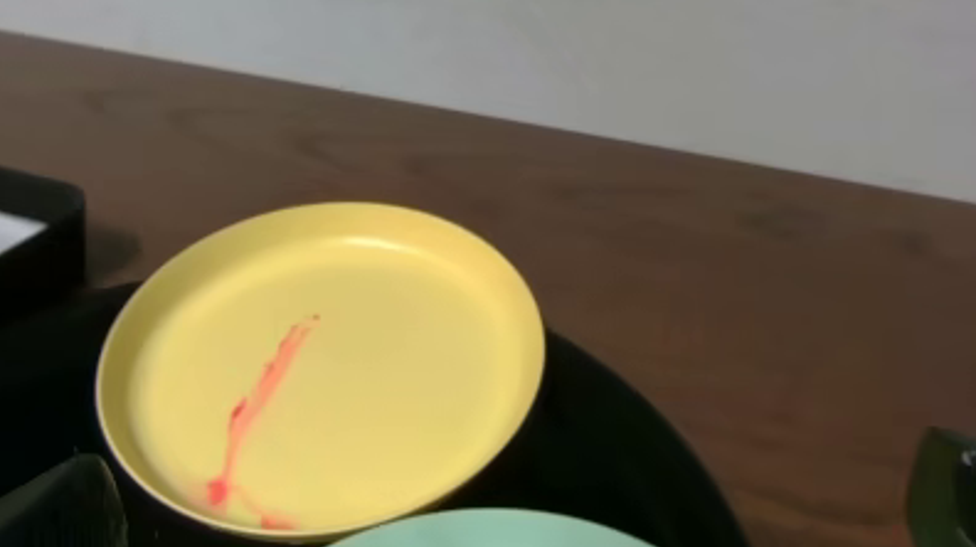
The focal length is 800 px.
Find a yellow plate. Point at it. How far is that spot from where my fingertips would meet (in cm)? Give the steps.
Where the fingertips would meet: pixel (489, 509), depth ≈ 9.5 cm
Yellow plate: pixel (341, 316), depth ≈ 37.2 cm
Forward = object depth - fingertip depth = 37.2 - 9.5 = 27.7 cm
Right of the fingertips ≈ -6.9 cm
Down from the fingertips ≈ 1.2 cm
Distance = √(forward² + right² + down²) = √(27.7² + (-6.9)² + 1.2²) = 28.6 cm
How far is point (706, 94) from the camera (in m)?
0.589
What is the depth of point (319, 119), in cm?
61.2
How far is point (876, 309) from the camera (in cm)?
44.3
